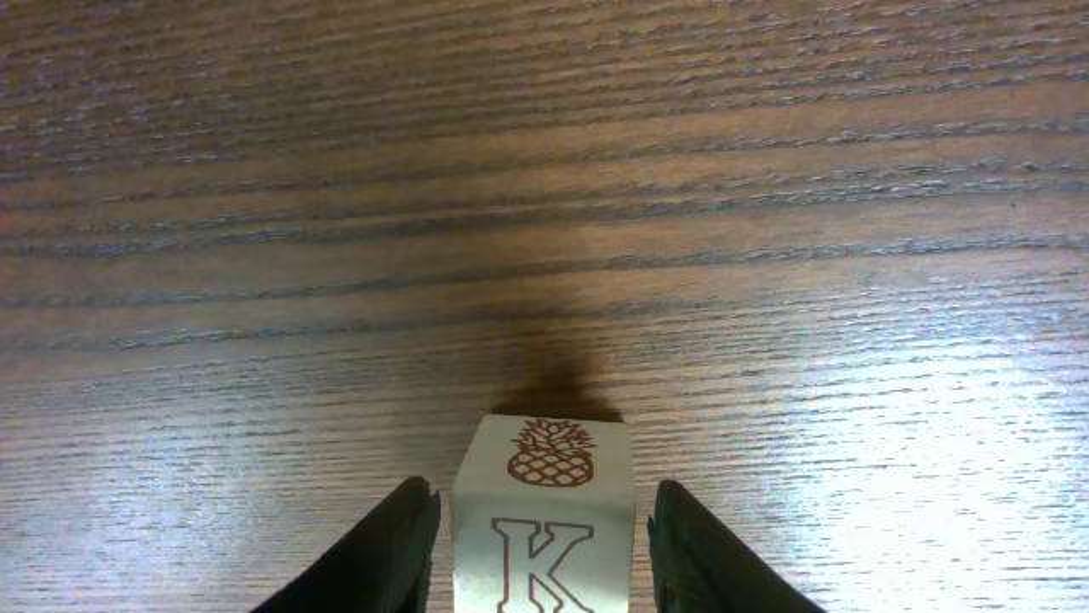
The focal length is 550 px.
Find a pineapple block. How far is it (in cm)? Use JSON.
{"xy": [541, 484], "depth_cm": 9.1}
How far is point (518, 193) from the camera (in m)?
0.106
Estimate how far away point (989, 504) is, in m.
0.111
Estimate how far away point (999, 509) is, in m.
0.111
